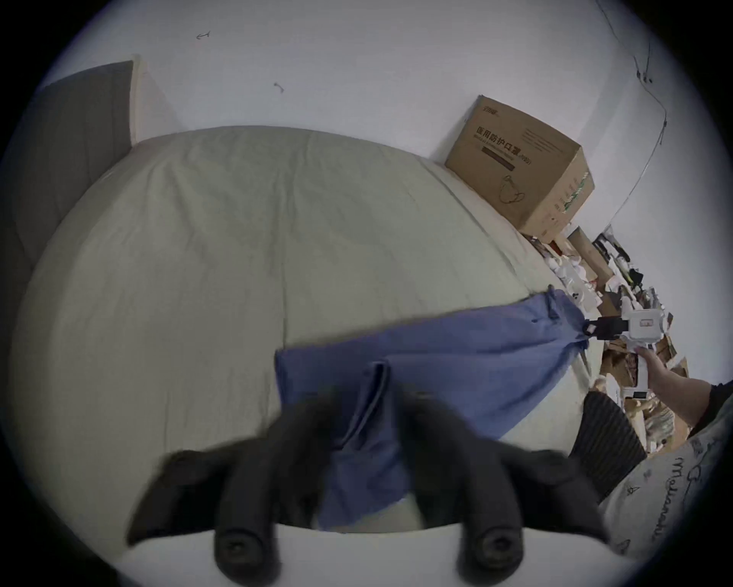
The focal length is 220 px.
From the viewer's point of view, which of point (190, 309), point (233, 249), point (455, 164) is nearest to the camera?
point (190, 309)

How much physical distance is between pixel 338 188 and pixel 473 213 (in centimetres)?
44.3

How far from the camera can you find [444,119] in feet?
2.703

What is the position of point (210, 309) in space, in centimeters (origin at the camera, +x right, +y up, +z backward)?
(-14.8, -1.5, -17.2)

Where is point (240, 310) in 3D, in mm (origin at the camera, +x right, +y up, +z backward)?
(-120, -15, -184)

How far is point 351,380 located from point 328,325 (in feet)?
0.236

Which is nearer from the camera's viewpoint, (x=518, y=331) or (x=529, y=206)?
(x=518, y=331)

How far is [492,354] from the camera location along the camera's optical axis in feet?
0.649

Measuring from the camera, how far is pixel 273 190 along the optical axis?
32.2cm

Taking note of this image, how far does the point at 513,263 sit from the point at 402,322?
42.5cm

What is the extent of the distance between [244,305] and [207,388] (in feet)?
0.281

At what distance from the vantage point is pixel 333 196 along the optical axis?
0.364m

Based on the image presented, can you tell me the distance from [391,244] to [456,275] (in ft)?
0.394

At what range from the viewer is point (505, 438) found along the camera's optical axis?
0.153 meters

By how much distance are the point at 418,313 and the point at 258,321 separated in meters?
0.176

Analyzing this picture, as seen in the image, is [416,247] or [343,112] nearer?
[416,247]

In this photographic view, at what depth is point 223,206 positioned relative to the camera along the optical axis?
261 mm

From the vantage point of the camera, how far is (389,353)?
0.170 metres

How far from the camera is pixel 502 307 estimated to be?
0.964 feet

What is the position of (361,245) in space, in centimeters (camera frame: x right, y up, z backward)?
(-0.8, 6.8, -29.8)

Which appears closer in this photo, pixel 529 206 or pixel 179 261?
pixel 179 261

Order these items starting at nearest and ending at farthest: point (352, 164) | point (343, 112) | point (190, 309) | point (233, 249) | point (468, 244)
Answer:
point (190, 309), point (233, 249), point (468, 244), point (352, 164), point (343, 112)

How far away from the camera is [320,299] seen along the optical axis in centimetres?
22.2
